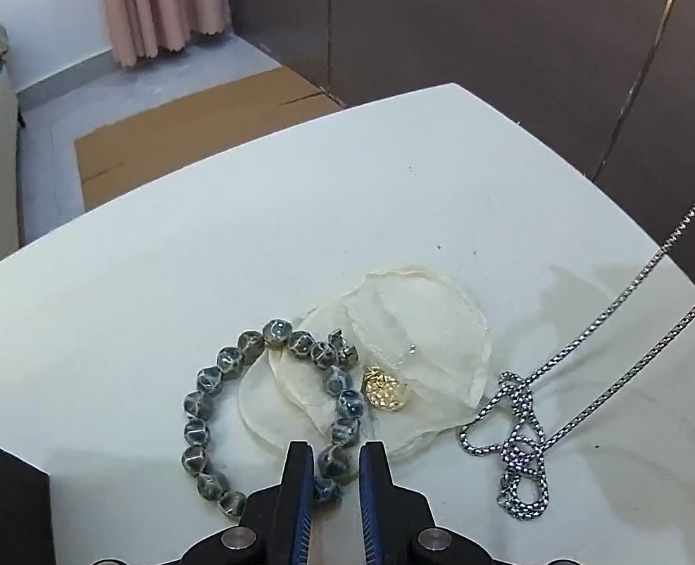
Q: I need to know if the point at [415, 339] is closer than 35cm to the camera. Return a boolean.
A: True
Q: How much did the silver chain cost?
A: The photo can't tell me what the chain cost.
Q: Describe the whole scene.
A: A white table with curved edges holds a string of dark beads, a silver chain, and a sheer cream fabric flower-like piece with a gold center. Black gripper jaws reach in from the bottom of the view. Behind the table are a brown panel, a flat piece of cardboard on the floor and part of a pink curtain.
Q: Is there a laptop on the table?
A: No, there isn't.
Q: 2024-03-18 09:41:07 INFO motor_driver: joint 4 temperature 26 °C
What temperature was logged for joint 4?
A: 26 °C
